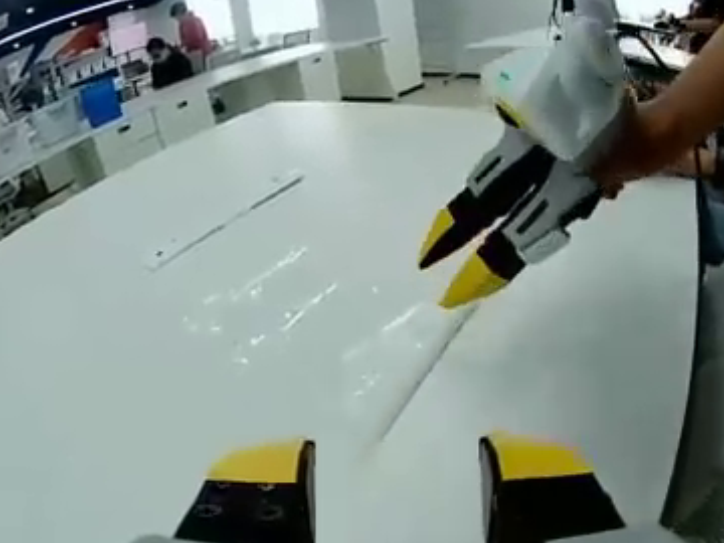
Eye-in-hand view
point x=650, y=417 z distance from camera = 23.6 cm
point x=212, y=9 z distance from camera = 558.0 cm
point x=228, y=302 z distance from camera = 44.0 cm
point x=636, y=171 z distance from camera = 22.5 cm
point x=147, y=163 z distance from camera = 100.6 cm
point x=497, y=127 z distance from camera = 78.0 cm
